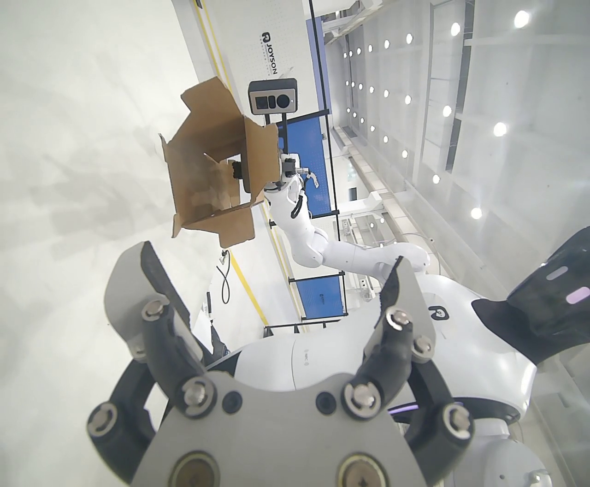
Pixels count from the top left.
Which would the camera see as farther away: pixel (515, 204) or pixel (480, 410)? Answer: Pixel (515, 204).
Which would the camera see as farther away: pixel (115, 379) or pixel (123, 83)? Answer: Pixel (123, 83).
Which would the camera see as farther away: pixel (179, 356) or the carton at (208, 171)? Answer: The carton at (208, 171).
